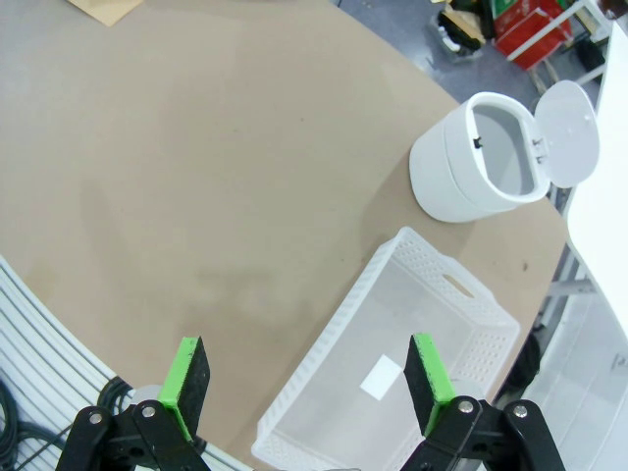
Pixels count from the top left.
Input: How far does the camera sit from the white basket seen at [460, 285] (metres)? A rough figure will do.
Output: 0.43 metres
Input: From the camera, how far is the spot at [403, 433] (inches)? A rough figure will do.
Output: 17 inches
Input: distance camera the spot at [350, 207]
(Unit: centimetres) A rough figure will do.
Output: 44 centimetres
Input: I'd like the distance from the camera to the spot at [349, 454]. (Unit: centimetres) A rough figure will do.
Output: 41 centimetres
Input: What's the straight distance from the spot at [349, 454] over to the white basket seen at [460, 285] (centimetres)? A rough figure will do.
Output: 26 centimetres
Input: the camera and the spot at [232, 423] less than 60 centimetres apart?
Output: Yes
